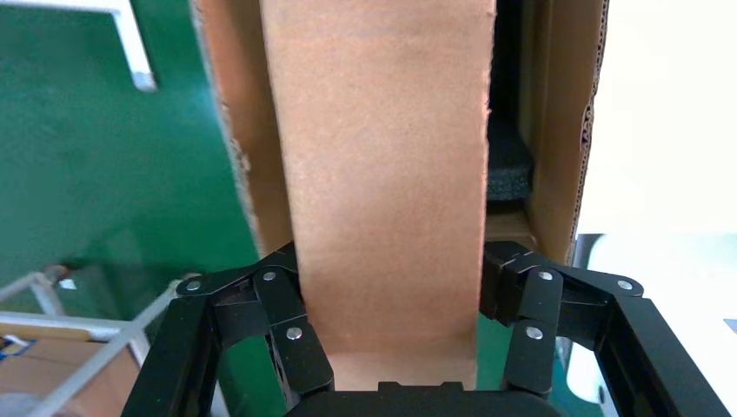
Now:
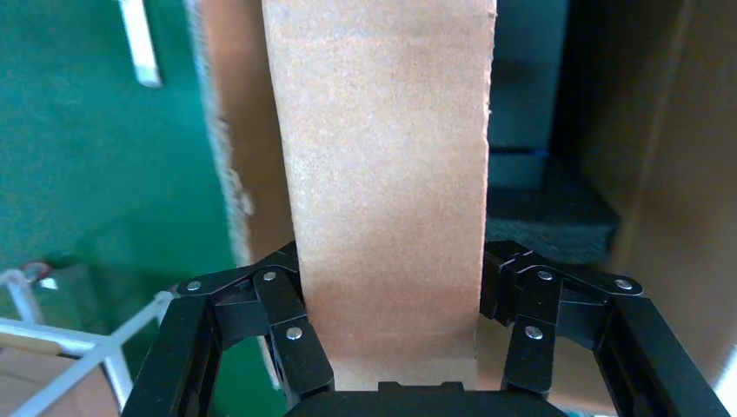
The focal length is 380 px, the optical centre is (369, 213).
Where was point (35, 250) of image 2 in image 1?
[50, 253]
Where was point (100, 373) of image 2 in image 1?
[127, 353]
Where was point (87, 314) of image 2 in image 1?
[105, 307]
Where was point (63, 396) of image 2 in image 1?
[98, 375]
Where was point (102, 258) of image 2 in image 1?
[114, 255]
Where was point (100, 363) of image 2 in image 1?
[126, 345]
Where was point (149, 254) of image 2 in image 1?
[157, 247]
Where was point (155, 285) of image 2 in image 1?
[168, 276]
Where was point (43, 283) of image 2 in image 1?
[62, 284]
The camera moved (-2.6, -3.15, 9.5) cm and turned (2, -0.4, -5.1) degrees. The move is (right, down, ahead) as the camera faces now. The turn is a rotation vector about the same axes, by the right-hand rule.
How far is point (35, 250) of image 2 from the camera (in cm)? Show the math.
In image 1: (50, 253)
Lens distortion: small
With the camera's turn undone = (50, 253) rotated by (-2, 0.4, 5.1) degrees = (51, 238)
Disparity in x = 51 - 35 = 16 px
Pixels from centre = 51 - 369 = -318 px
Depth = (focal length · move right - pixels from centre · move ahead) / disparity = (380 · (-2.6) - (-318) · 9.5) / 16 = (-988 - (-3021)) / 16 = 2033 / 16 = 127.1 cm
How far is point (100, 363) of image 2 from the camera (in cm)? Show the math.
In image 1: (126, 345)
Lens distortion: small
With the camera's turn undone = (126, 345) rotated by (-2, 0.4, 5.1) degrees = (115, 337)
Disparity in y = 337 - 363 = -26 px
Pixels from centre = 337 - 213 = 124 px
Depth = (focal length · move down - pixels from centre · move ahead) / disparity = (380 · (-3.15) - 124 · 9.5) / (-26) = (-1197 - 1178) / (-26) = -2375 / (-26) = 91.3 cm
